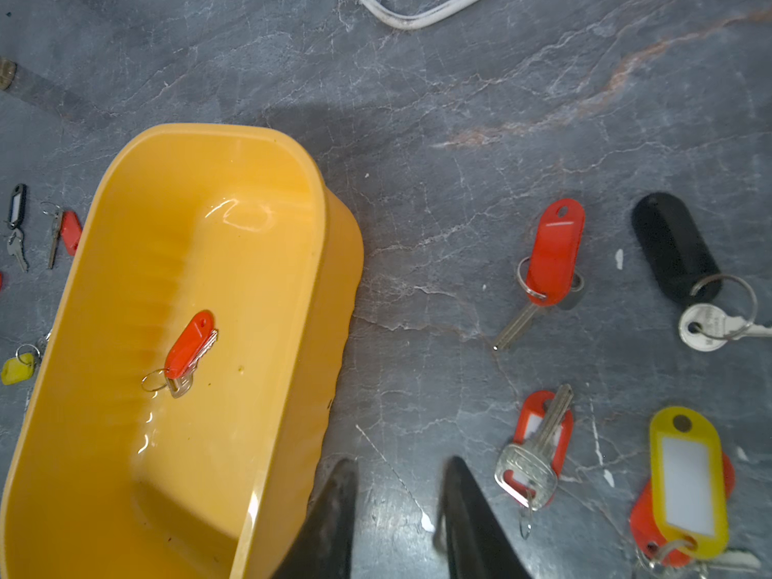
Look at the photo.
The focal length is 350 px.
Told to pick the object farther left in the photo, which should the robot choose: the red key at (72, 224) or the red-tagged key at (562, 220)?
The red key
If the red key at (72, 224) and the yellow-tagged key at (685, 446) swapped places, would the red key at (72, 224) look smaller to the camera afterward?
No
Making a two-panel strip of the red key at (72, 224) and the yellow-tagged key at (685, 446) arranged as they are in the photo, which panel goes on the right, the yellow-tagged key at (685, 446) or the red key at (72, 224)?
The yellow-tagged key
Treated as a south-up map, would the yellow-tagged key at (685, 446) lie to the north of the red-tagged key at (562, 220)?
Yes
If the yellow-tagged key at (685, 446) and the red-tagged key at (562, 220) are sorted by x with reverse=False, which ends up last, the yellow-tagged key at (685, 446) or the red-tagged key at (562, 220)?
The yellow-tagged key
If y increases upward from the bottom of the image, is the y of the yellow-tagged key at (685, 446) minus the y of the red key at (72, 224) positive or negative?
Negative
